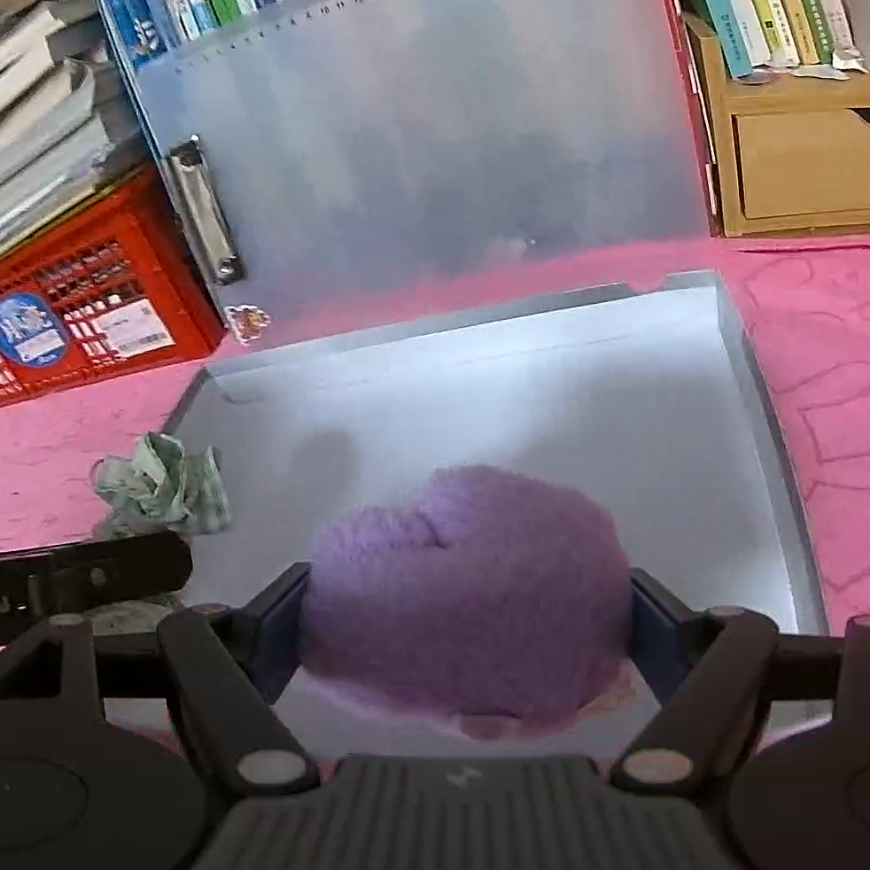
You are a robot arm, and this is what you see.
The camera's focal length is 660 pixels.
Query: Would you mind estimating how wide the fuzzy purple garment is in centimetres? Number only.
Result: 6.0
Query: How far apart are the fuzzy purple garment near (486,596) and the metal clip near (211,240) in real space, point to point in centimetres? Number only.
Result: 35.8
